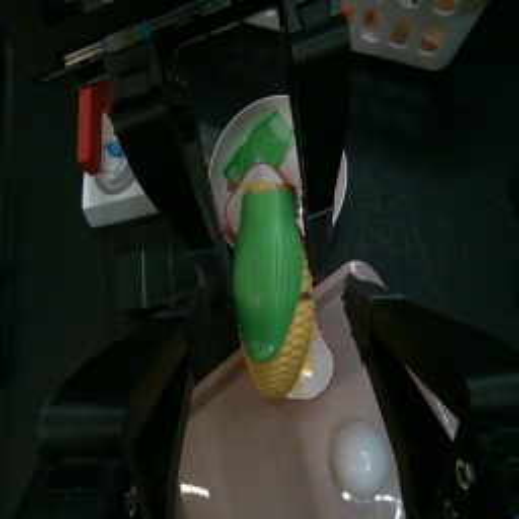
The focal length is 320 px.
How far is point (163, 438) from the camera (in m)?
0.107
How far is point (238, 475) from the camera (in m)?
0.241
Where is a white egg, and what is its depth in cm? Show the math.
Pixel: (359, 457)
Opposite edges: (333, 468), (386, 454)
Size in pixels = sqrt((386 - 333)^2 + (468 - 454)^2) = 55 px
Real size ≈ 3.6 cm
Depth = focal length * real size / size in pixels = 320 * 3.6 / 55 = 20.9 cm
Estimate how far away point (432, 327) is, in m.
0.095
